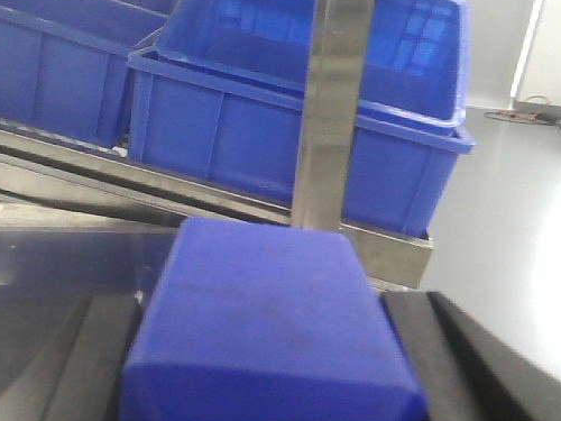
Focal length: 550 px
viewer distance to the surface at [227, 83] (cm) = 71.7
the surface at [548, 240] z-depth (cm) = 263.6
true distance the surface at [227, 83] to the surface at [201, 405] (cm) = 67.2
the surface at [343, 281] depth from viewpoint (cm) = 10.1
